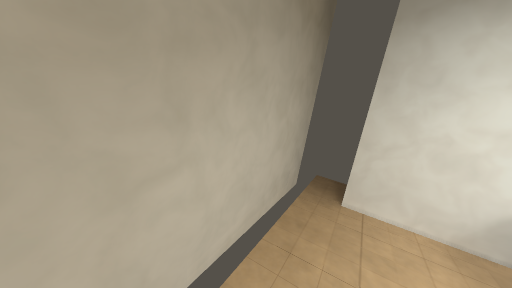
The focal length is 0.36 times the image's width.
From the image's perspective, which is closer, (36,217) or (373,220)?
(36,217)

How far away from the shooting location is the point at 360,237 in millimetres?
2283

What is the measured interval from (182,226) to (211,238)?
0.403m

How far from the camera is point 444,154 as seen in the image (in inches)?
91.86

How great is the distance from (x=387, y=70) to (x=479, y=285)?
2381 millimetres

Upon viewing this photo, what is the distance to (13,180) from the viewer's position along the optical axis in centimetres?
54.2

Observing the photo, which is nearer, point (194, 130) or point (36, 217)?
point (36, 217)

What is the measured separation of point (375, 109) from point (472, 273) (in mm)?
1961

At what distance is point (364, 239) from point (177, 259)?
2041 mm

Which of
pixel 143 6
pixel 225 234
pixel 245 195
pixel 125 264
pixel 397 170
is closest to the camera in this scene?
pixel 143 6

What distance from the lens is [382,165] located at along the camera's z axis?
2.652m

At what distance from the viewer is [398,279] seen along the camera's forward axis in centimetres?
176.8

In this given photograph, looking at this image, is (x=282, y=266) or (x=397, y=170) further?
(x=397, y=170)

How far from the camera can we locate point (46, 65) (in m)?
0.542

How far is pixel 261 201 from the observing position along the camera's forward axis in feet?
7.324

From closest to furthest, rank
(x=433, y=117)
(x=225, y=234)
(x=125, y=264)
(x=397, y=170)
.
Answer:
(x=125, y=264)
(x=225, y=234)
(x=433, y=117)
(x=397, y=170)

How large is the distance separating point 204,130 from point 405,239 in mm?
2732

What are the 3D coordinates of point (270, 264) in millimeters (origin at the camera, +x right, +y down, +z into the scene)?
(124, 1032, 1700)

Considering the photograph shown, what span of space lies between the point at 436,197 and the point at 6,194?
3474 millimetres

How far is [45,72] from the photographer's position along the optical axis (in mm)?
544

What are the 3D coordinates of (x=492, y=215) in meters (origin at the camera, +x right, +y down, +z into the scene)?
(2.622, 0.793, 2.199)

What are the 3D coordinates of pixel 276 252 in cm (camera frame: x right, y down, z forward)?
(19.1, 100.9, 184.5)

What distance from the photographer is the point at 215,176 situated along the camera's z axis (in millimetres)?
1351
